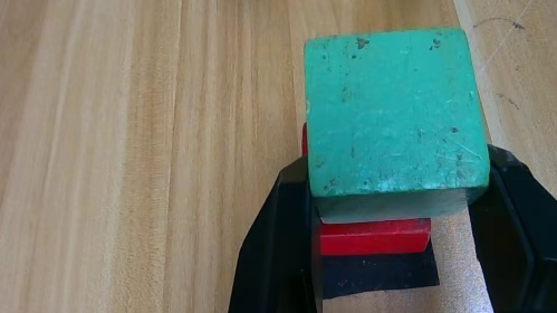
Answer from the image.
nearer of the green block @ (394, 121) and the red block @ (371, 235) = the green block
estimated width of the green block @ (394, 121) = 3.9 cm
